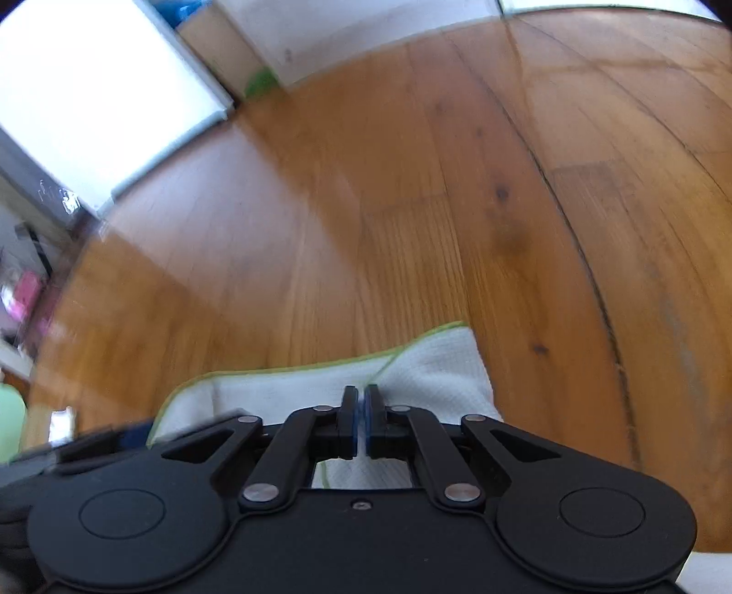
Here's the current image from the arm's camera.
Let me check the distance from the surface at x=562, y=527 to the surface at x=116, y=542. approximately 7.5 cm
Tell me how far into the scene the surface at x=247, y=424 sits, measured from the camera. approximately 8.7 cm
Next, the distance between the surface at x=467, y=571 and the surface at x=202, y=449. approximately 6.8 cm
Give me the range from the camera to the surface at x=347, y=408. approximately 10.8 cm
what is distance of the surface at x=467, y=571 to the camera approximately 3.8 cm
Give me the range from the camera to the surface at x=116, y=542. approximately 3.6 cm
